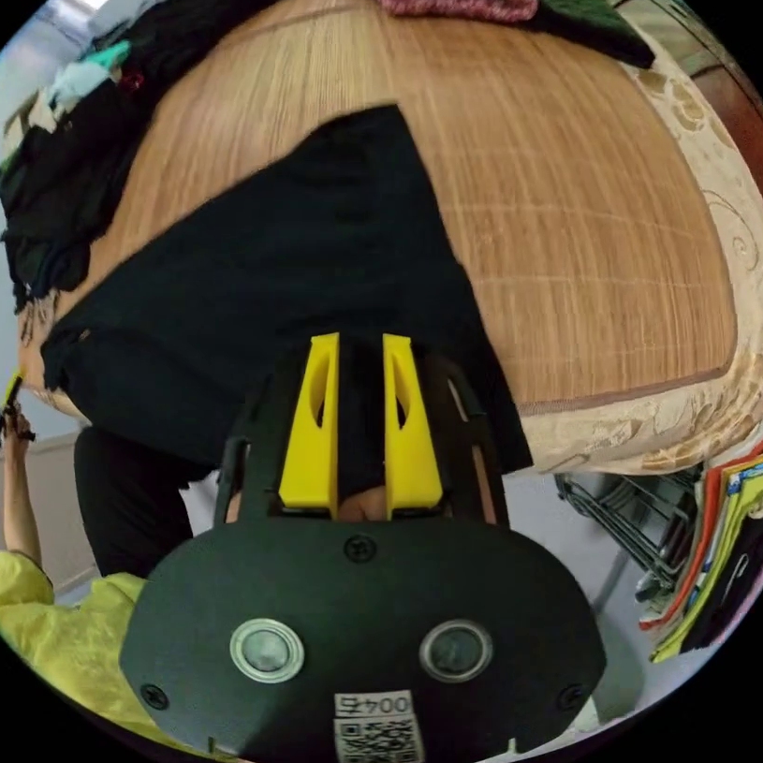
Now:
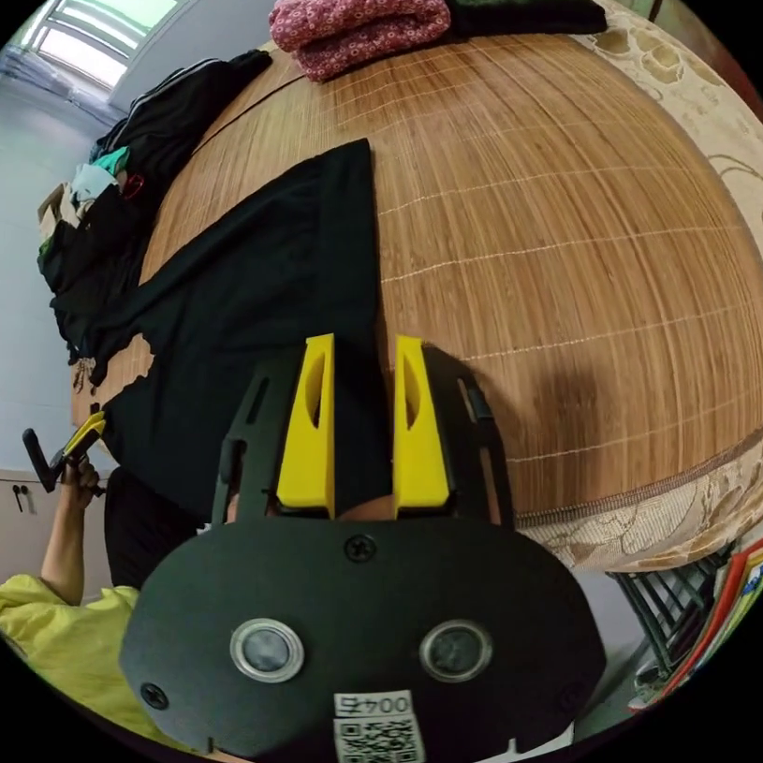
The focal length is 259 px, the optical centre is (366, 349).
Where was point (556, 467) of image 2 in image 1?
[622, 361]
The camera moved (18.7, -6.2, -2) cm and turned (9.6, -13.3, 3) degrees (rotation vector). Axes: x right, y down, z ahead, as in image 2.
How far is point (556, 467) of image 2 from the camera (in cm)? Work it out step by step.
Same point in image 1: (622, 361)
Lens distortion: too large to triangulate
Depth ≈ 15.0 cm
